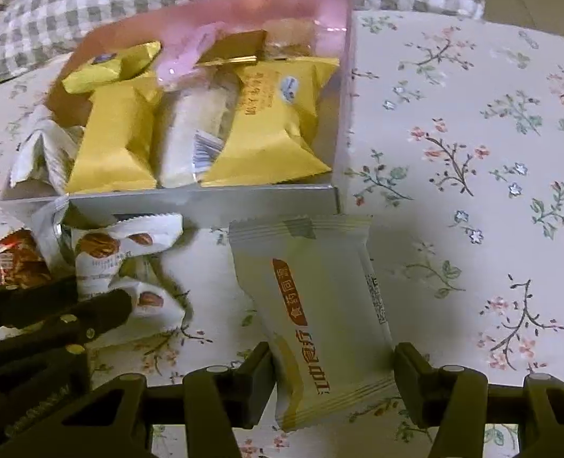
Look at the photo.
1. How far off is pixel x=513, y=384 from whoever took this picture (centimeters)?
The camera is 17.4 cm from pixel x=513, y=384.
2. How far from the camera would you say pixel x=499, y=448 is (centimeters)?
Maybe 16.0 cm.
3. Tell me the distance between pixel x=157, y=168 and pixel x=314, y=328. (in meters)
About 0.168 m, straight-line.
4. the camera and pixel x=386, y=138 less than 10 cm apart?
no
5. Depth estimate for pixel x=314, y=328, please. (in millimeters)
Pixel x=314, y=328 sits about 134 mm away.
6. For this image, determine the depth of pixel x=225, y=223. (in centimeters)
About 23.6 cm from the camera.
